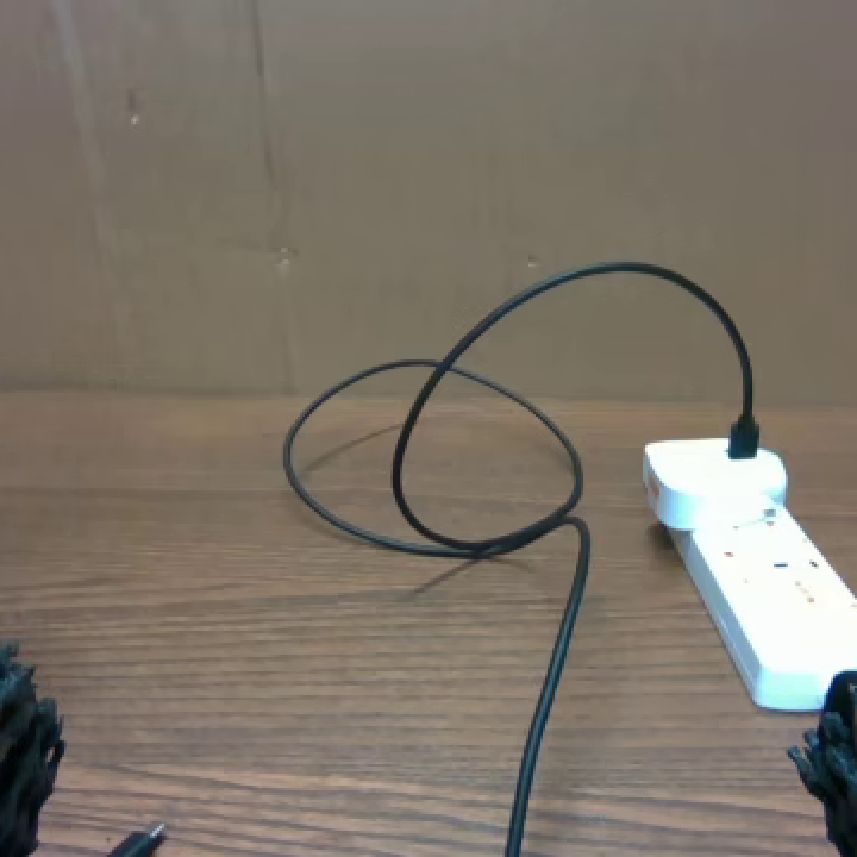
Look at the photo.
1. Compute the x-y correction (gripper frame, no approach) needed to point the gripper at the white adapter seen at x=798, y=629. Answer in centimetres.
15.4 cm right and 15.1 cm down
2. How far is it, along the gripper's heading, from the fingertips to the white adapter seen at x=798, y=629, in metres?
0.200 m
